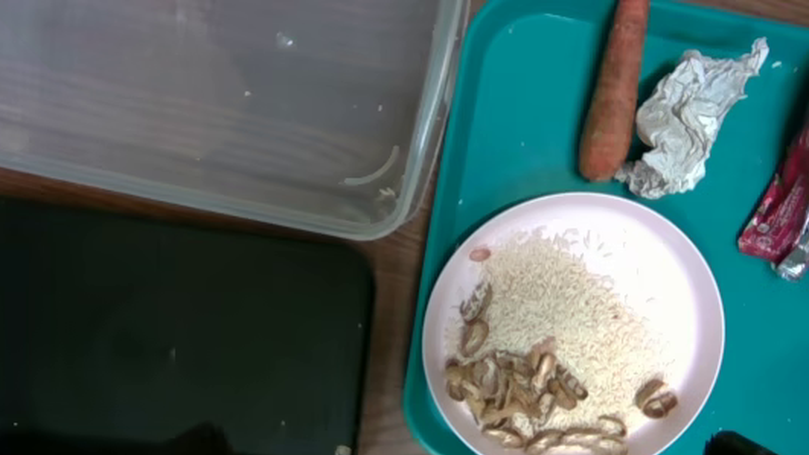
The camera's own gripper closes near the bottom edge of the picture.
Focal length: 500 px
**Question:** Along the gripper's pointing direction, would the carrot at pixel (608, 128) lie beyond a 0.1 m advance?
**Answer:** Yes.

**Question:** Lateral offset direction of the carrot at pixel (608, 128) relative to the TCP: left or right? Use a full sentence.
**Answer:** Compared with the jaws, the carrot at pixel (608, 128) is off to the right.

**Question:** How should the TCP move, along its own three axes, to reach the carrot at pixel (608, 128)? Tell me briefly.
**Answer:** Go 0.078 m right, 0.025 m up and 0.212 m forward.

